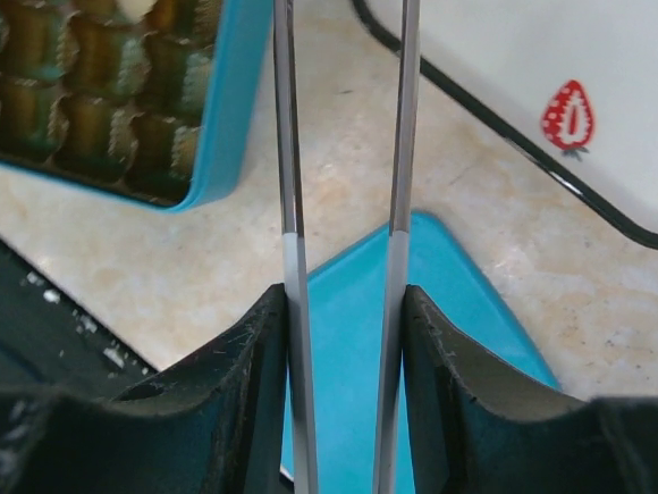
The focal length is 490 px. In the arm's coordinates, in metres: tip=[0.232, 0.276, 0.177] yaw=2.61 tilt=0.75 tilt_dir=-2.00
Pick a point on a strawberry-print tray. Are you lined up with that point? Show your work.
Strawberry-print tray: pixel (647, 63)
Spot straight below the gripper: (378, 226)
Gap right in the image: about 0.151 m
Gap up in the image: about 0.096 m
Image right, in the arm's axes = (cos(yaw), sin(yaw)) = (cos(2.61), sin(2.61)) = (-0.862, 0.507)
Image up, in the arm's axes = (-sin(yaw), cos(yaw)) = (-0.507, -0.862)
Move = gap right * image right + gap up * image up = 0.151 * (-0.862, 0.507) + 0.096 * (-0.507, -0.862) = (-0.179, -0.006) m
Target = tip + move = (0.232, 0.276) + (-0.179, -0.006) = (0.053, 0.270) m
Distance to move = sqrt((-0.179)^2 + (-0.006)^2) = 0.179 m
Lined up (within 0.02 m)? 0.179 >= 0.02, so no
